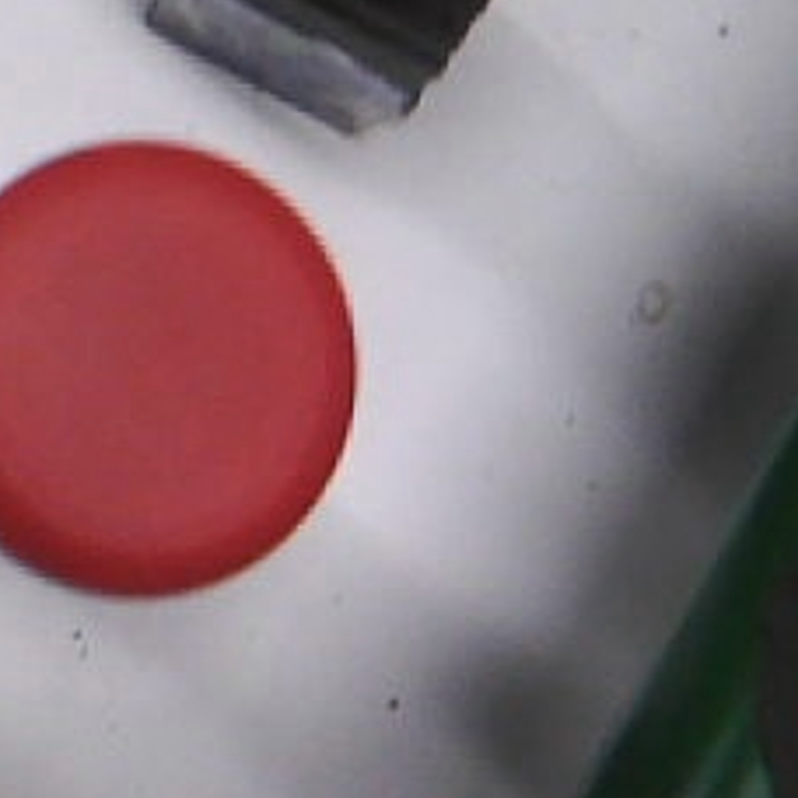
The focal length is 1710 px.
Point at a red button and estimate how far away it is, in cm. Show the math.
Pixel: (138, 372)
Edge pixels: (133, 145), (133, 593)
Size in the image = 593 − 145 = 448 px
True size ≈ 3.8 cm
Distance = focal length × true size / size in the image = 1710 × 3.8 / 448 = 14.5 cm
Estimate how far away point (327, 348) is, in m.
0.149
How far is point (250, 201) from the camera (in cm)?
14.9
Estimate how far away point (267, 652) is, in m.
0.219
